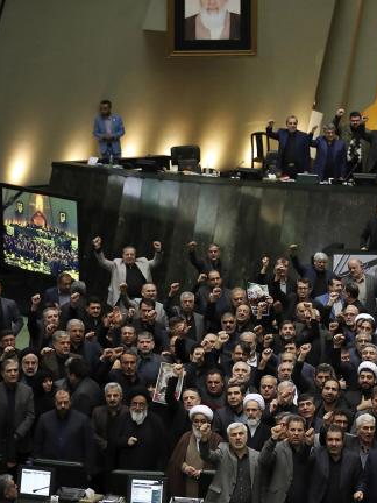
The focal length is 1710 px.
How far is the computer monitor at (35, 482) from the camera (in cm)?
1271.9
